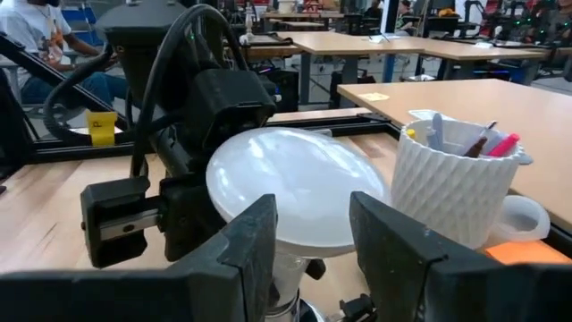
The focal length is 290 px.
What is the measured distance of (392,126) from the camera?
2.110 feet

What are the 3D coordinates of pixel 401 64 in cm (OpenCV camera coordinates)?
(153.5, -123.8, 377.8)

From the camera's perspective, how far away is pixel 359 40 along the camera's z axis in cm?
238.7

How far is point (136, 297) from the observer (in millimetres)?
34

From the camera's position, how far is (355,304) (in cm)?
24.5

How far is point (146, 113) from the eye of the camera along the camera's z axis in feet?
0.557

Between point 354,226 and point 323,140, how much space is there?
0.069 meters

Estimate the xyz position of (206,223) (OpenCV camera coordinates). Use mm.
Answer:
(-46, 37, 169)

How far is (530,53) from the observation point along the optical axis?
230.5 cm

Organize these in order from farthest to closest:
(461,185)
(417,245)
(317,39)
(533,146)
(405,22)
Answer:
(405,22) → (317,39) → (533,146) → (461,185) → (417,245)

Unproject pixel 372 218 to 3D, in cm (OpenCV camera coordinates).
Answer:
(2.5, 1.7, 8.2)

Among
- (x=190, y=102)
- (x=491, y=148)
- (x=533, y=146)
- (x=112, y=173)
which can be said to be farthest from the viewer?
(x=533, y=146)

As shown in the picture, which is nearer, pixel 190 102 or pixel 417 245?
pixel 417 245

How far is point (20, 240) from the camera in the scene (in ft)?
1.130

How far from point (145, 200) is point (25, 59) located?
0.449 metres

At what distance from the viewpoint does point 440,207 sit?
30.3 cm

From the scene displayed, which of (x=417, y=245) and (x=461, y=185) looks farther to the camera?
(x=461, y=185)

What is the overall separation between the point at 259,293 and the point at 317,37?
267.9 centimetres

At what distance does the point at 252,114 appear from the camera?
0.192 meters

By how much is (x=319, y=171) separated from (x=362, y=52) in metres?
1.953

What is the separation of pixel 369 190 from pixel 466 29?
3.916 metres

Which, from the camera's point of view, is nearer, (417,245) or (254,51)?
(417,245)

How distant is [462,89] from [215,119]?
114.4 centimetres
